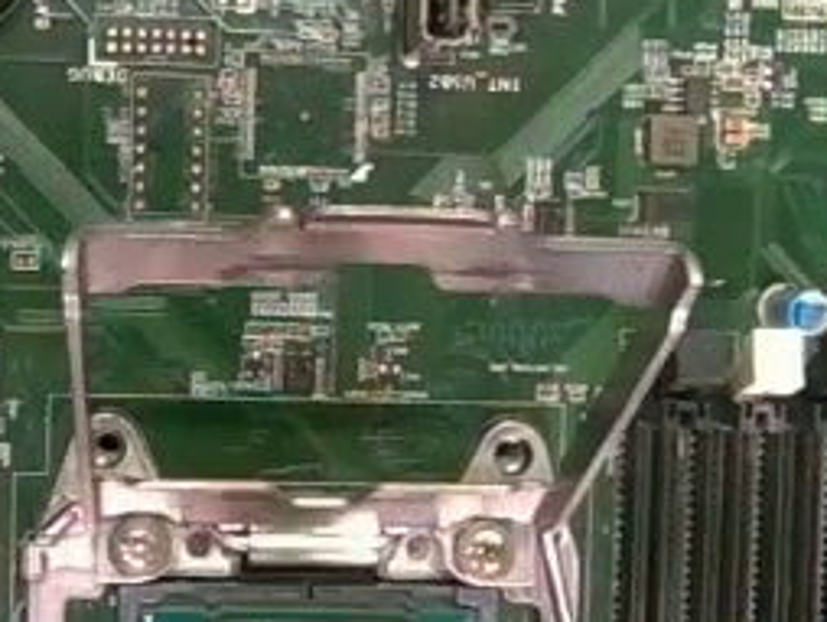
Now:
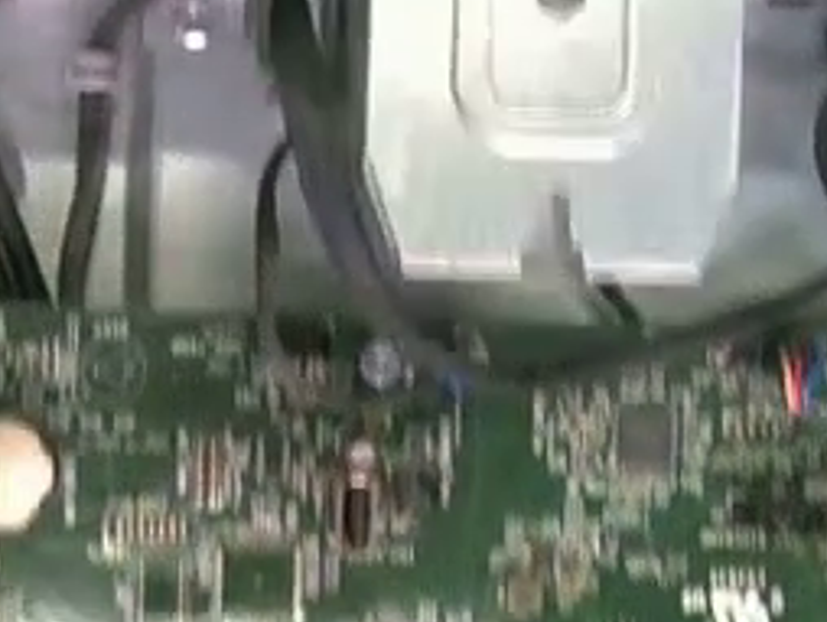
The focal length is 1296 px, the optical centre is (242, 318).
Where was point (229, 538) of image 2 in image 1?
[265, 56]
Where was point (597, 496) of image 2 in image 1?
[767, 11]
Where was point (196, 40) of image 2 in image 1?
out of view
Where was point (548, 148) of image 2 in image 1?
out of view
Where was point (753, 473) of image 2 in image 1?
out of view
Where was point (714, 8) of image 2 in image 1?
out of view
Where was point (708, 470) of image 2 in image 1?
out of view
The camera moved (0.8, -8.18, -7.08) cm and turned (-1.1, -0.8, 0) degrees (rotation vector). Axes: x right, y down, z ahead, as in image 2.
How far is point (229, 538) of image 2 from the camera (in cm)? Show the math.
Same point in image 1: (265, 56)
Lens distortion: small
With the camera's turn undone = (265, 56) rotated by (1.1, 0.8, 0) degrees = (283, 30)
Shift in y = 30 - 538 = -508 px
Pixels from centre = 30 - 318 = -288 px
Depth = (focal length × move down - pixels from centre × move ahead) / shift = (1296 × (-8.18) - (-288) × (-7.08)) / (-508) = (-10601.28 - 2039.04) / (-508) = -12640.32 / (-508) = 24.9 cm
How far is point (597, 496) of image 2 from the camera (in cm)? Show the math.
Same point in image 1: (767, 11)
Lens distortion: small
With the camera's turn undone = (767, 11) rotated by (1.1, 0.8, 0) degrees = (791, -17)
Shift in y = -17 - 496 = -513 px
Pixels from centre = -17 - 318 = -335 px
Depth = (focal length × move down - pixels from centre × move ahead) / shift = (1296 × (-8.18) - (-335) × (-7.08)) / (-513) = (-10601.28 - 2371.8) / (-513) = -12973.08 / (-513) = 25.3 cm
